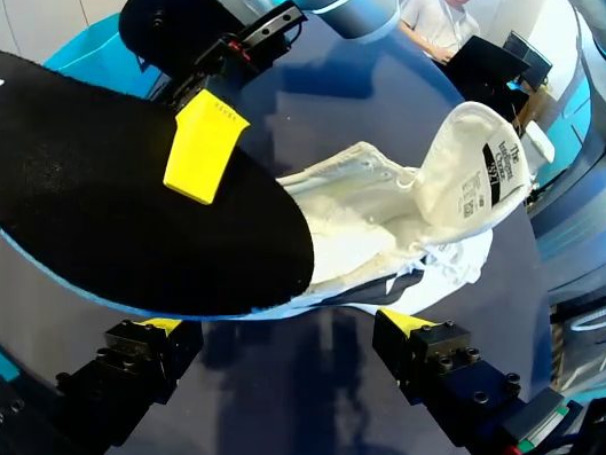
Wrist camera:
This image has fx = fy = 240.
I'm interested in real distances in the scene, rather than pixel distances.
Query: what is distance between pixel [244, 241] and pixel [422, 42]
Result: around 137.4 cm
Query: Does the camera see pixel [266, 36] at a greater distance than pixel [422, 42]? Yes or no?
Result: no
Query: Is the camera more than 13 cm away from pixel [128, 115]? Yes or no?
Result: no
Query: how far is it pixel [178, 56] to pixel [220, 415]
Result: around 27.4 cm
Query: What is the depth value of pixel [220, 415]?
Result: around 15.3 cm
